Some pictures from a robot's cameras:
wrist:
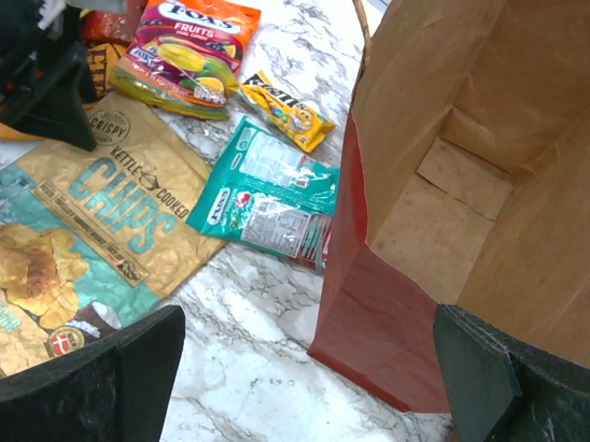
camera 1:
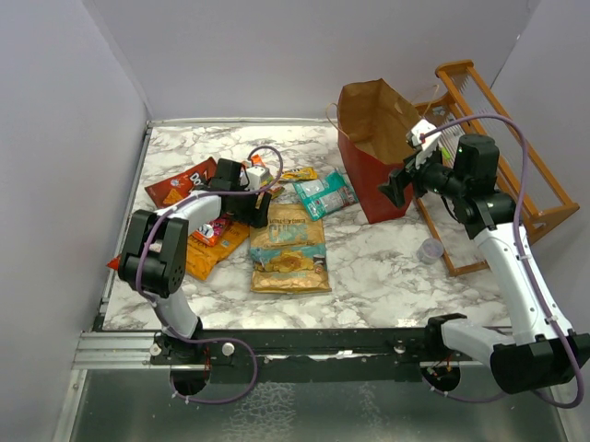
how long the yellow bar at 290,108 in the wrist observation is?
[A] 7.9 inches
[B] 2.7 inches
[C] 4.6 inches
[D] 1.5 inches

C

